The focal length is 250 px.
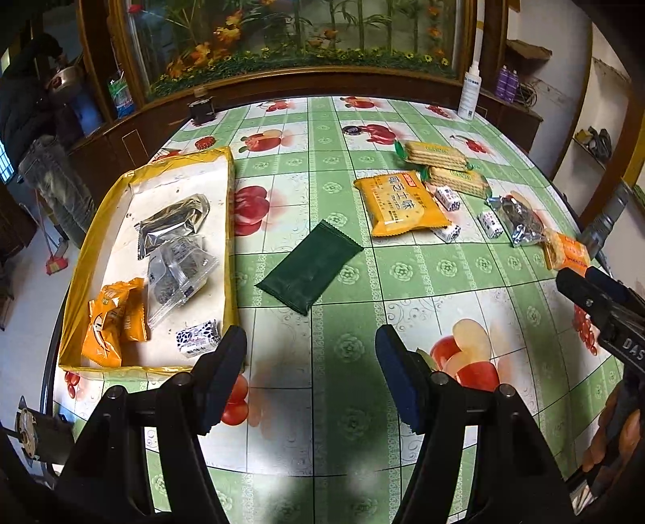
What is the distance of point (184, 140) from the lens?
43.9 centimetres

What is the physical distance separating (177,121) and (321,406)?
1488mm

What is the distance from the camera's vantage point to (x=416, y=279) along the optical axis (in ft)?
0.693

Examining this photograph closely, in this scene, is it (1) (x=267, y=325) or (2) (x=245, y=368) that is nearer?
(2) (x=245, y=368)

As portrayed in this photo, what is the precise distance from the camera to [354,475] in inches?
4.78

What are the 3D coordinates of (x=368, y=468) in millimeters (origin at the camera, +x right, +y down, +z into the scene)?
(39, 139, 124)

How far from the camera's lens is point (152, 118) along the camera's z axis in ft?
3.320

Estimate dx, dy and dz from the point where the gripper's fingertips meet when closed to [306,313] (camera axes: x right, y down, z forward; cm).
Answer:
(-0.3, 0.5, 6.8)

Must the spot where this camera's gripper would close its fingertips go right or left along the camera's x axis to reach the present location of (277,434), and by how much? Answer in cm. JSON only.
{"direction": "left", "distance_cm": 2.3}

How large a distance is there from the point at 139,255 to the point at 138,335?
93mm

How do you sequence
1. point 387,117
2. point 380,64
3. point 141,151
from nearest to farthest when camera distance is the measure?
point 387,117 → point 380,64 → point 141,151

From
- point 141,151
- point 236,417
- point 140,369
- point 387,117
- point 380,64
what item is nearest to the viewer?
point 140,369

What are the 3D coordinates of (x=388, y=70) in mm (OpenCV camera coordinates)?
(400, -1001, 946)

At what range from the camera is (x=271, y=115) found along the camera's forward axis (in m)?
0.471

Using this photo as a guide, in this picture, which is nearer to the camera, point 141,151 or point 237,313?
point 237,313

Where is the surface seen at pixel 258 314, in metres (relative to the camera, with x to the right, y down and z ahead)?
(-0.043, 0.042, 0.200)

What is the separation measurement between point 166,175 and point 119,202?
84 mm

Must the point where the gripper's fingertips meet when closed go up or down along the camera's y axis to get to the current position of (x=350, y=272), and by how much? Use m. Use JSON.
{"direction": "up", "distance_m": 0.027}

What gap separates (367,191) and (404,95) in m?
1.243

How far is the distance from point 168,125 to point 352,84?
1.029 meters

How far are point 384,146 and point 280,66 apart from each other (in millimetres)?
1051

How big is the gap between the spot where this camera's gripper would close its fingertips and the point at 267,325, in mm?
73

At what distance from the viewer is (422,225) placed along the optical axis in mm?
220

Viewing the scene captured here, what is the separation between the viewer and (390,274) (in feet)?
0.709

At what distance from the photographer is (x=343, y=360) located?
174mm

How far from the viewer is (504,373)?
14.9 centimetres

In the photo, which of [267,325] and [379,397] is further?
[267,325]
